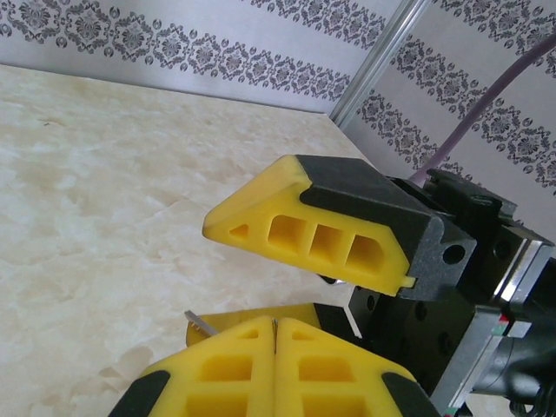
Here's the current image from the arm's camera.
Prompt: Estimate the depth separation of the surface at (x=94, y=341) relative to the thin metal key at (x=198, y=322). Reply in plain English.
Response: The surface at (x=94, y=341) is 5.0 in farther back.

Prompt: Roughly how far is the thin metal key at (x=198, y=322) from the surface at (x=94, y=341) in the actual scene? Reply in plain English.
Response: Estimated: 6.9 in.

Prompt: What distance is the surface at (x=231, y=14) from the camera at? Reply in plain English.
Response: 21.5 in from the camera.

Prompt: How far into the scene is the surface at (x=221, y=69), counting from the camera? Reply in plain English.
Response: It's roughly 24.1 in from the lens.

Prompt: What depth would a depth sensor at the camera report for the surface at (x=84, y=163)? Reply in plain English.
Response: The depth is 15.0 in.

Prompt: Range to the surface at (x=421, y=192)? Reply in plain English.
Response: Looks like 5.2 in.

